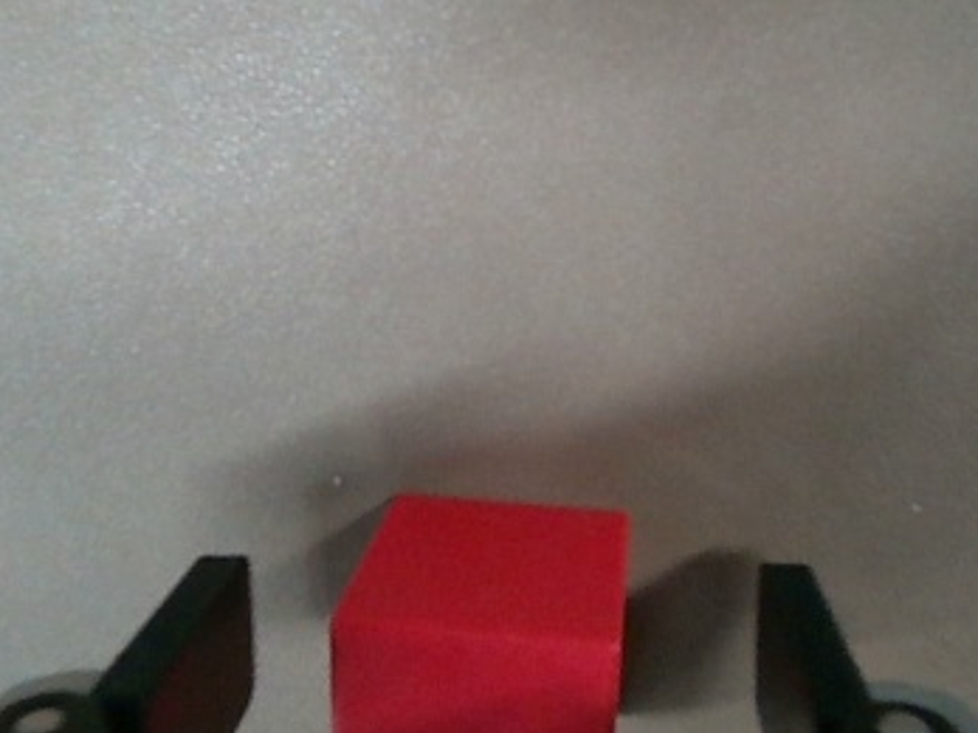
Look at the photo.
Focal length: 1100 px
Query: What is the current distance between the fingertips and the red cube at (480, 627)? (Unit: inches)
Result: 1.1 in
